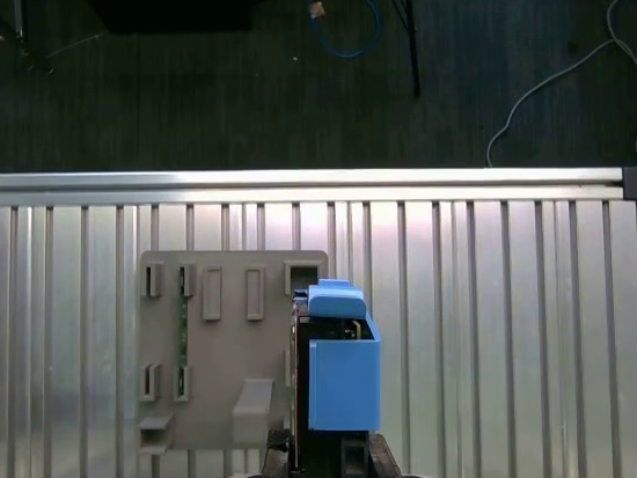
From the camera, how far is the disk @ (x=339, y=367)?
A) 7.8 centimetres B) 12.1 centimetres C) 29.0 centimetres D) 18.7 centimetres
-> B
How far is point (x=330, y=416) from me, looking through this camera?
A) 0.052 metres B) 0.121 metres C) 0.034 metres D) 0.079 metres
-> B
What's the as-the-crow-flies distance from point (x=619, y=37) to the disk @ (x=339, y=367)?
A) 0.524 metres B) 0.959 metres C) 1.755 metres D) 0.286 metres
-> C
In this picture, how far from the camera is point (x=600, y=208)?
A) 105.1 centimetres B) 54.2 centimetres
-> B
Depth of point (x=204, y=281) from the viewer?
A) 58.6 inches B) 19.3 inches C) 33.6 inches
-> B
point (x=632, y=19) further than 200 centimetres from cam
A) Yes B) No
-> B
